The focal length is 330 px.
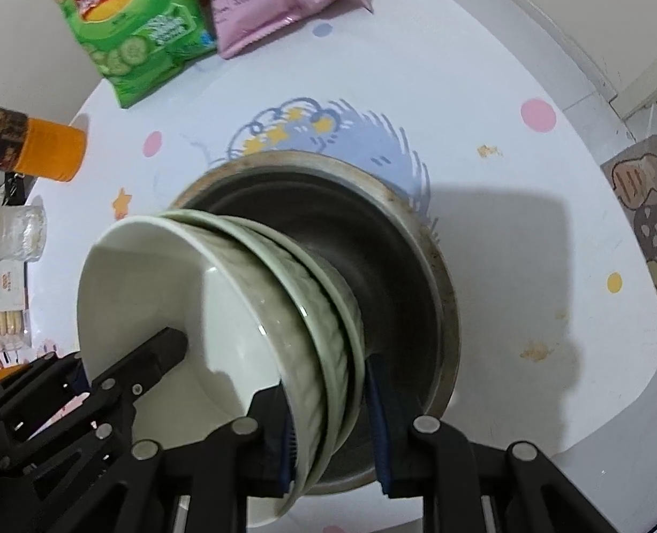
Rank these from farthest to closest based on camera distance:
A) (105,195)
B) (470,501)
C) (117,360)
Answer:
(105,195) > (117,360) > (470,501)

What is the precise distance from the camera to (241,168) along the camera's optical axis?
0.159 metres

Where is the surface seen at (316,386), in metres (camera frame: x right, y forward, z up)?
(-0.003, 0.088, -0.034)

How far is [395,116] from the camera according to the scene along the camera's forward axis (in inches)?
7.55

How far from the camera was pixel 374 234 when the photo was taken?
0.155m

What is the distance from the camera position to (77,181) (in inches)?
11.44

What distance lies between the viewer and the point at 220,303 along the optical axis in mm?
142

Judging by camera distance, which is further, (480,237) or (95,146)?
(95,146)

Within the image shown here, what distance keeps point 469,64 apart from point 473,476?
227 mm

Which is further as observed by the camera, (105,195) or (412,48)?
(105,195)

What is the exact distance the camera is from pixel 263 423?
7.9 centimetres

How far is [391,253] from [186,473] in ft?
0.404

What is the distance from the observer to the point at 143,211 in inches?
9.96

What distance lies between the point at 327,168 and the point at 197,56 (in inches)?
7.96

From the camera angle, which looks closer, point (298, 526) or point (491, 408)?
point (491, 408)

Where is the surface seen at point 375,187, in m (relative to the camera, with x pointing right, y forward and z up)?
(0.020, 0.140, 0.034)

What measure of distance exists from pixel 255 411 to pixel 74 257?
34.0 centimetres

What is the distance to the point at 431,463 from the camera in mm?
64

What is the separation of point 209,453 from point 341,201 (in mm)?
123

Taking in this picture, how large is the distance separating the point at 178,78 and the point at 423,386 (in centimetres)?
31.2

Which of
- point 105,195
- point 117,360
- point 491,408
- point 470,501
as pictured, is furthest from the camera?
point 105,195

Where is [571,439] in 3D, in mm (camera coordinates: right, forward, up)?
(168, 157, -118)

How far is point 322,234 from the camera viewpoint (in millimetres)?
177
